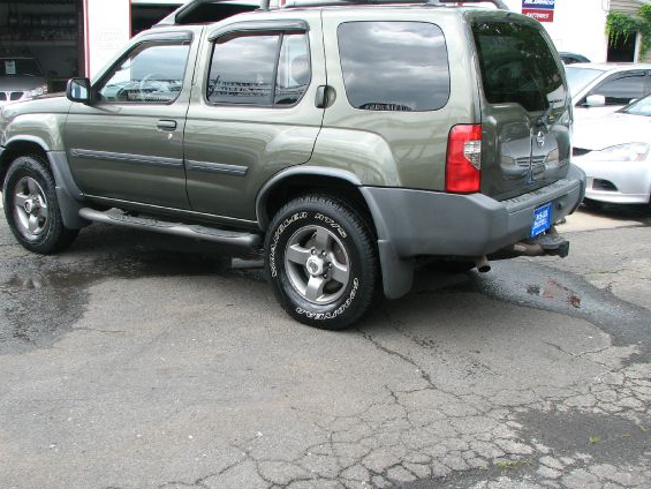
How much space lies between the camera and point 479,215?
159 inches

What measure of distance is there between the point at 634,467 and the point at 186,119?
11.5ft

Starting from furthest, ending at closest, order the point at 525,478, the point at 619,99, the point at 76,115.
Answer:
the point at 619,99 > the point at 76,115 > the point at 525,478

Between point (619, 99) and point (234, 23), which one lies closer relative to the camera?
point (234, 23)

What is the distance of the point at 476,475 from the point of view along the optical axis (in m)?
3.11

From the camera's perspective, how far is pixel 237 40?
4955 mm

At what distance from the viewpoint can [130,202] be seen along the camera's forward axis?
5628mm

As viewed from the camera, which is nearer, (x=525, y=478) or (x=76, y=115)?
(x=525, y=478)

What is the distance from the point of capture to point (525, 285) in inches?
224

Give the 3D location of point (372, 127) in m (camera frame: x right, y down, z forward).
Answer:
(0.28, -0.68, 4.28)

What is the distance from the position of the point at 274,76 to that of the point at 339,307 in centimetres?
155

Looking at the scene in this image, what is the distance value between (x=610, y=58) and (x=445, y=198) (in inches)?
951

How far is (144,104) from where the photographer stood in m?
5.39

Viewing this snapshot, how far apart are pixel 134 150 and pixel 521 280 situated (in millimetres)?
3143

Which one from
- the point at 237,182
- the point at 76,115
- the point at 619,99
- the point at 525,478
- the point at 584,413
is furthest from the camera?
the point at 619,99

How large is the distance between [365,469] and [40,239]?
4.11 m

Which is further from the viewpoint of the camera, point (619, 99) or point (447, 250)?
point (619, 99)

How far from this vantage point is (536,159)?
15.1 ft

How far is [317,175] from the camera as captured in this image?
4.55 metres

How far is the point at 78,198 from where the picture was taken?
5.97 meters

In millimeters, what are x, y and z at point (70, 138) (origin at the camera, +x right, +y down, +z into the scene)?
(-2035, -843, 5804)

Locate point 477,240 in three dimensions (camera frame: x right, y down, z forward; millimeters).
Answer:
(845, -23, 4099)

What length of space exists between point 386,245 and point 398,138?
0.61 meters
